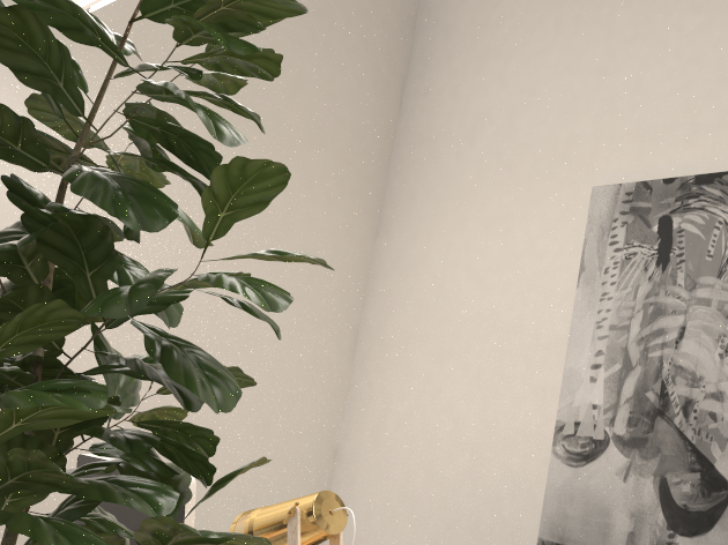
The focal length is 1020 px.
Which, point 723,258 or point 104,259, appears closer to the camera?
point 104,259

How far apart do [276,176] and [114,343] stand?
2682mm

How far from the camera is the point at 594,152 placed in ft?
11.1

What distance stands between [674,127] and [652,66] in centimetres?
25

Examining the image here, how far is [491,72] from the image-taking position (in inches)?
152

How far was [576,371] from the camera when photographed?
3.13 metres

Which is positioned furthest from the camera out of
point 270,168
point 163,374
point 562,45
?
point 562,45

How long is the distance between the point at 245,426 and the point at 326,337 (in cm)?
49

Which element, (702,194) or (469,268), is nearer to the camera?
(702,194)

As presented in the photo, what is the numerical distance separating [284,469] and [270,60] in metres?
3.01

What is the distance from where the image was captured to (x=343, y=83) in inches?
159

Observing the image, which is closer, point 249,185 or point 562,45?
point 249,185

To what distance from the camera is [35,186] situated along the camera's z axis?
10.5 feet

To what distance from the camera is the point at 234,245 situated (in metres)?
3.68

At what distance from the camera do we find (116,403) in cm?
85

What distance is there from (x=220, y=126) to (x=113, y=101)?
2.73 meters

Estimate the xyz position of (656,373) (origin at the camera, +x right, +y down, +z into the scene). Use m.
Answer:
(0.84, 0.29, 2.91)

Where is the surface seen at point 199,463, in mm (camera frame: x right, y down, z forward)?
(-155, 180, 958)

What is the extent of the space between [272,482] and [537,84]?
5.67 ft

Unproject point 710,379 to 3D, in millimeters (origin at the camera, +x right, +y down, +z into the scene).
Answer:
(954, 294, 2781)

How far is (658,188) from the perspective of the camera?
309 cm

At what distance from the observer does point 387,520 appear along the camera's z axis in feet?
11.9

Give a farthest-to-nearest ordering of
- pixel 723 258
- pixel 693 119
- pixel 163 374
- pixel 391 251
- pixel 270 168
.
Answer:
1. pixel 391 251
2. pixel 693 119
3. pixel 723 258
4. pixel 163 374
5. pixel 270 168
